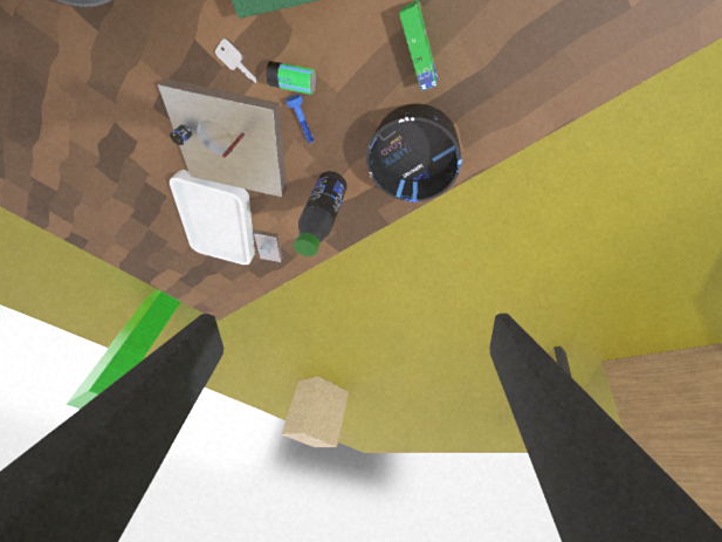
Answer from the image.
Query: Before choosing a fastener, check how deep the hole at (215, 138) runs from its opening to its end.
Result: 0.9 centimeters
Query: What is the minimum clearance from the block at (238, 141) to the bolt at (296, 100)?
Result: 1.7 centimeters
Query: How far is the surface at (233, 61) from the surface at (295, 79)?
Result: 8.4 centimeters
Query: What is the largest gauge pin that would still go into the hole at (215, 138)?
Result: 5.0 centimeters
